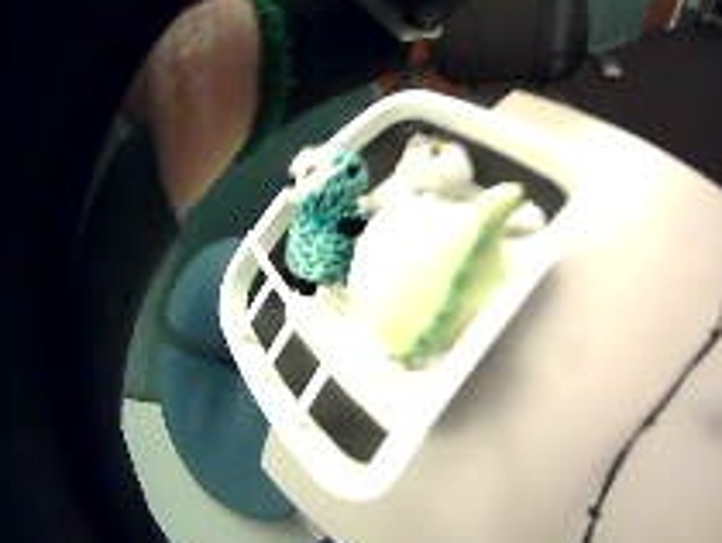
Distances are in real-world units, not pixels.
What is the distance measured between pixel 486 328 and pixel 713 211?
408 mm

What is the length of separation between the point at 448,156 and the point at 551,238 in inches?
6.74

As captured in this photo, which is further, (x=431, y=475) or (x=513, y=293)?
(x=431, y=475)

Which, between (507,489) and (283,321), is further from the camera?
(283,321)

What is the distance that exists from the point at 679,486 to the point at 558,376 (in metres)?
0.222

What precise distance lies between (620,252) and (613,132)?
242 mm

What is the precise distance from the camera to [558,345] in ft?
0.806

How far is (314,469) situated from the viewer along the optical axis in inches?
8.38

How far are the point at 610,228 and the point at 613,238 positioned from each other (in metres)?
0.016

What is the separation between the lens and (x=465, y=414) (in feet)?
0.917

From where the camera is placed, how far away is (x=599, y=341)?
21.9 cm

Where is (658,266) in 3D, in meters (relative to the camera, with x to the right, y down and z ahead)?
(0.343, -0.014, 0.199)

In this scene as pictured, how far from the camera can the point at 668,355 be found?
0.162 meters

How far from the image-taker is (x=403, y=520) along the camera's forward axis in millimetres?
273

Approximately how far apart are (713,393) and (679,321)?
110 mm

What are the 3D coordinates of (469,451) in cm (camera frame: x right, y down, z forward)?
(10.0, 20.5, 26.2)

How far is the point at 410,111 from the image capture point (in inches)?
13.50

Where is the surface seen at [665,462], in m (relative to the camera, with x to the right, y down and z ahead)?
(0.293, 0.224, 0.123)

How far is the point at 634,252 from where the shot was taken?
223 mm

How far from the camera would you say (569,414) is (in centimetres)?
21.5

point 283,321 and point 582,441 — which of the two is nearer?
point 582,441
